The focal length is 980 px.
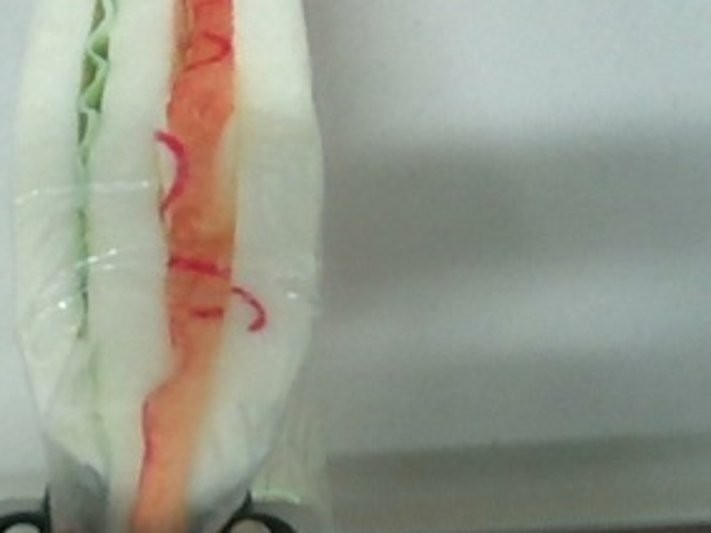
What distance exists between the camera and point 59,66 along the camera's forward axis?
0.144 metres

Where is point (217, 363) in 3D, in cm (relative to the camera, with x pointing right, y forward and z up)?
(-1.8, 12.9, -1.3)

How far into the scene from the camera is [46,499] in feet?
0.417

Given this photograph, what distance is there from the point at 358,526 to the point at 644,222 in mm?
108

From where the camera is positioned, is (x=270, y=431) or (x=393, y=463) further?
(x=393, y=463)

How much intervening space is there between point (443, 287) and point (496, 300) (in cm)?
1.4

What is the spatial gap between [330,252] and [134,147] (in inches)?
4.50

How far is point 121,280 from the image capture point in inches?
5.17

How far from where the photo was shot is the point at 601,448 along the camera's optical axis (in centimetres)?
26.6

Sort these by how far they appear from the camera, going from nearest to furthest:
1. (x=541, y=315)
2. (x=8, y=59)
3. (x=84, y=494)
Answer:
(x=84, y=494)
(x=8, y=59)
(x=541, y=315)

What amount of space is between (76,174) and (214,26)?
3.3 centimetres

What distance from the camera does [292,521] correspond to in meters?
0.133

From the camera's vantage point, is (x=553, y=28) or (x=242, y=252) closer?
(x=242, y=252)

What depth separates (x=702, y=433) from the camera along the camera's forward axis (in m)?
0.266

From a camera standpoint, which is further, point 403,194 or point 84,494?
point 403,194

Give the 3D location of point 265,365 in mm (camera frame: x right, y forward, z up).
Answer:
(-12, 130, -13)

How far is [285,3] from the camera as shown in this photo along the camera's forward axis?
0.490 ft

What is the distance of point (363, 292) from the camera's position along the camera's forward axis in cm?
25.2

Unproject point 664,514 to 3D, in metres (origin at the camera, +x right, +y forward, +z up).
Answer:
(0.079, 0.272, -0.063)

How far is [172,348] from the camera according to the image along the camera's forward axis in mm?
129

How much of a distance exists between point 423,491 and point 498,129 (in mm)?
97

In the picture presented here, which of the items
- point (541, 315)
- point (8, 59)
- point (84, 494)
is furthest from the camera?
point (541, 315)

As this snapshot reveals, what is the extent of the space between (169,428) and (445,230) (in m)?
0.135
